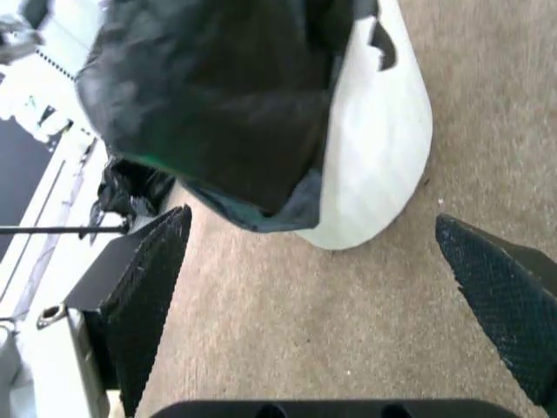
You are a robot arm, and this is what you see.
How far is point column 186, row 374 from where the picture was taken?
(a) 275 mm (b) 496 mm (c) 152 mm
b
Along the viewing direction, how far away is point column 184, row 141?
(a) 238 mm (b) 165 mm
b
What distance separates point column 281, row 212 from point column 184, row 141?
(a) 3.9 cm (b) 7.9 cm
b
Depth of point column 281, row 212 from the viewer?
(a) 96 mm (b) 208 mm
b
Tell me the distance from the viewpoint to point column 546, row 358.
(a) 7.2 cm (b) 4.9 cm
a
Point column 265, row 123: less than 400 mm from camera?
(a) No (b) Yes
b
